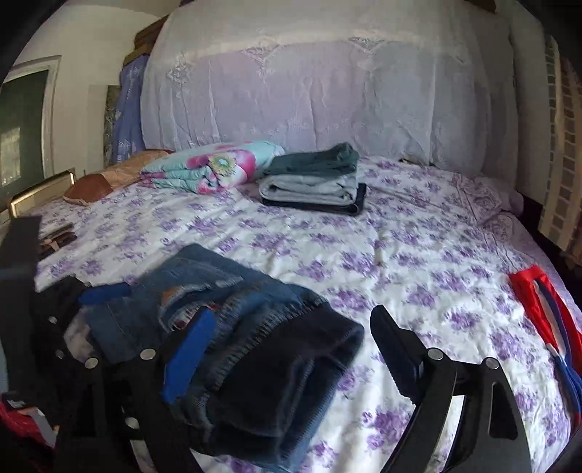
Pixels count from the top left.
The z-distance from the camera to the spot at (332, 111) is 74.7 centimeters.
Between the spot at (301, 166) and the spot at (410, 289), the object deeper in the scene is the spot at (301, 166).
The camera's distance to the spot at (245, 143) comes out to 80.8 centimeters.
